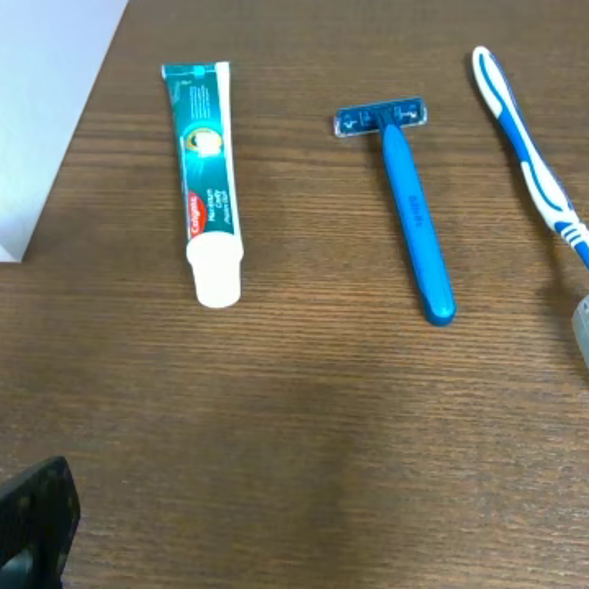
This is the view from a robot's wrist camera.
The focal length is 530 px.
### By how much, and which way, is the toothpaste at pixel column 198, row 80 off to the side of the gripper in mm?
67 millimeters left

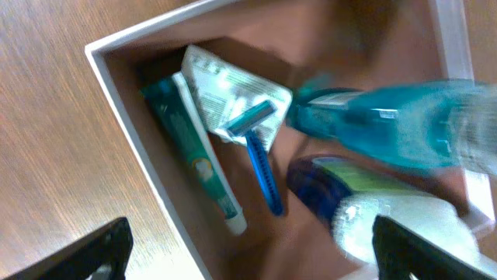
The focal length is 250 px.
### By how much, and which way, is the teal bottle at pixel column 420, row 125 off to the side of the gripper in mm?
67 millimeters right

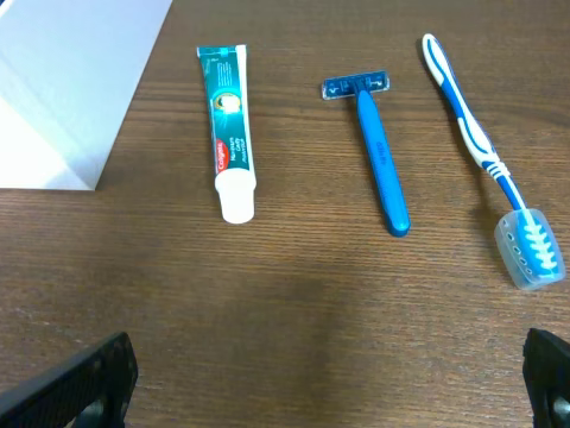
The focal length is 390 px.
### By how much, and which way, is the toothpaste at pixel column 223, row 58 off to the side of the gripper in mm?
67 millimeters left

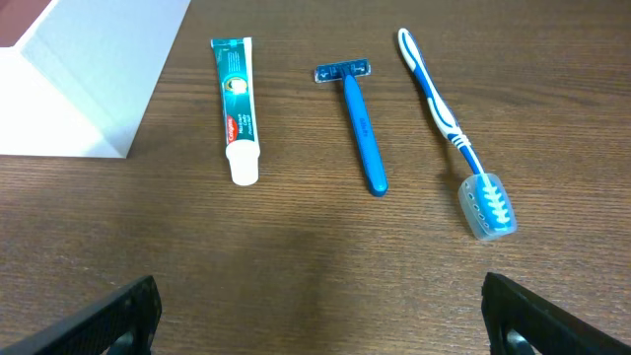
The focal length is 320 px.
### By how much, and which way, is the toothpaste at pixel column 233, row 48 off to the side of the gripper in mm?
67 millimeters left

